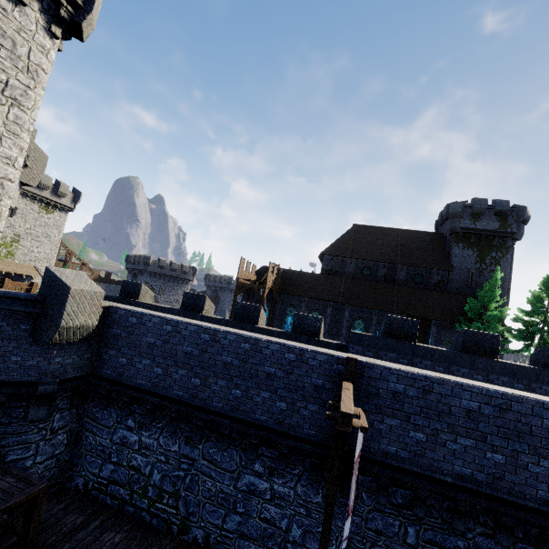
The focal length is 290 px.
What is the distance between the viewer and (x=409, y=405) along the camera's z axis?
8229mm

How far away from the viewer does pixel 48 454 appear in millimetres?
10294

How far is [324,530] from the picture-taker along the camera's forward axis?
8.70m

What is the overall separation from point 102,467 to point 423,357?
42.2 feet

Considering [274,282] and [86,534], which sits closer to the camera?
[86,534]

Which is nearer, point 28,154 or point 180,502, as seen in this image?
point 180,502

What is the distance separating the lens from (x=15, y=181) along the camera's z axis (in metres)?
8.89

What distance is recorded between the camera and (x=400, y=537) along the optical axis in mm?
8220

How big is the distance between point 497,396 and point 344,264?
29951 millimetres

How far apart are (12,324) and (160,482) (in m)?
7.06

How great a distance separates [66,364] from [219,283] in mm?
63019

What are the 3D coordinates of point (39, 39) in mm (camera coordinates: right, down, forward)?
(-7058, -7064, 8766)

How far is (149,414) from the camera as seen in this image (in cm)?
1048

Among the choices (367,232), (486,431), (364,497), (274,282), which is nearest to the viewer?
(486,431)

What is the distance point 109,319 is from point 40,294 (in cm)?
240

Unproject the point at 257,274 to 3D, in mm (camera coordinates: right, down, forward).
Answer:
(-2138, 50, 37328)

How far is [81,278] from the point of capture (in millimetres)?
10069

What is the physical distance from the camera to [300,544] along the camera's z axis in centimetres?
878

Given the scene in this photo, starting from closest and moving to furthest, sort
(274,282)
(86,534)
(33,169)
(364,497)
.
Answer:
(364,497)
(86,534)
(33,169)
(274,282)

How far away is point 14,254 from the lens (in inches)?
1484

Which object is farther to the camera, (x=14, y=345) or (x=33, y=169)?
(x=33, y=169)

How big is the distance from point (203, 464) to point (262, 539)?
9.27ft

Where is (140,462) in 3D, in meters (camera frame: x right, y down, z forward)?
(-4.78, 6.70, 10.44)
